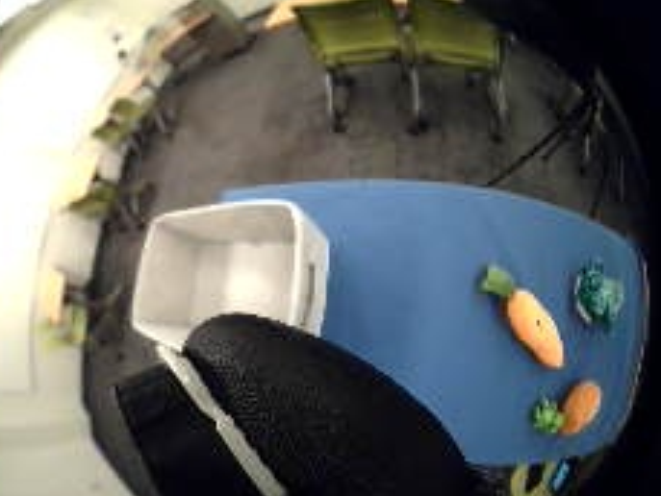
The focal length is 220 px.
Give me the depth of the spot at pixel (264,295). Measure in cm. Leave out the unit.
42.1
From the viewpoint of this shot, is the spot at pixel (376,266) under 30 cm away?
no
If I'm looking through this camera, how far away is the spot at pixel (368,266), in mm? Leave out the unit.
409
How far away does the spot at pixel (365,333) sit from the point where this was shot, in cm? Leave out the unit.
38.3
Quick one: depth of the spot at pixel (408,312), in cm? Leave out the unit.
37.9
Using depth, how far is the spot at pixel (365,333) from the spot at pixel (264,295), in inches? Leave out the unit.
7.8
